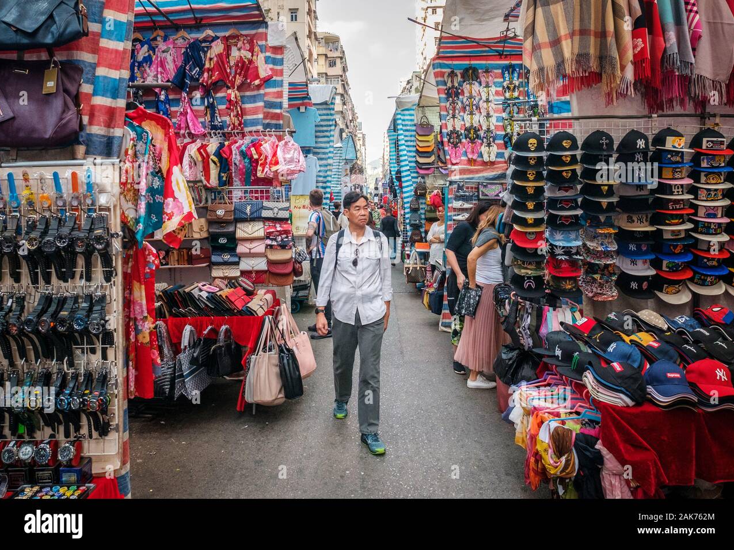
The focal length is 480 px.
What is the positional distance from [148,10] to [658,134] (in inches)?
205

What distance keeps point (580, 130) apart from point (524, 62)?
2.26 feet

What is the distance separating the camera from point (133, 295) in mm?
2757

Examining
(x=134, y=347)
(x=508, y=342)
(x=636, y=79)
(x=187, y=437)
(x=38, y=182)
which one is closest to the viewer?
(x=38, y=182)

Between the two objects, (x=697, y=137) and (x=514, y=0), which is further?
(x=514, y=0)

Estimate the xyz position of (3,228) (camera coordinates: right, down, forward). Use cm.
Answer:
(-170, -22, 227)

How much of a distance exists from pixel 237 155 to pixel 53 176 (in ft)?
10.8

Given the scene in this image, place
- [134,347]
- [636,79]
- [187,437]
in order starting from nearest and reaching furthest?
[134,347] → [636,79] → [187,437]

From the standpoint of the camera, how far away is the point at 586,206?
355 centimetres

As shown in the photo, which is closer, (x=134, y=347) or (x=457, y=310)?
(x=134, y=347)

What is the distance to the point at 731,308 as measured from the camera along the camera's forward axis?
3803 millimetres

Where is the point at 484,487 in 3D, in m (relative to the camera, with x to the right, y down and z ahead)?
(0.77, 1.39, 3.18)

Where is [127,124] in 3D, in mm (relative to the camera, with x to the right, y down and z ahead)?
(-1366, -859, 2775)

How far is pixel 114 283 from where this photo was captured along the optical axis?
7.77 ft

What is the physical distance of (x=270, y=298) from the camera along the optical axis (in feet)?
15.9

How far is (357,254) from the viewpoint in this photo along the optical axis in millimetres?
3807

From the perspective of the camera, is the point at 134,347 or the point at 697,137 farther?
the point at 697,137

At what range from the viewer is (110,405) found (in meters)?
2.35

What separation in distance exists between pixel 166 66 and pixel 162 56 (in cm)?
11

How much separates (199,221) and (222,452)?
8.88 ft

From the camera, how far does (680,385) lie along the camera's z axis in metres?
2.42

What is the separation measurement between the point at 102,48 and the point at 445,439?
3.45m

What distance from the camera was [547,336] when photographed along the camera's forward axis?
332 centimetres
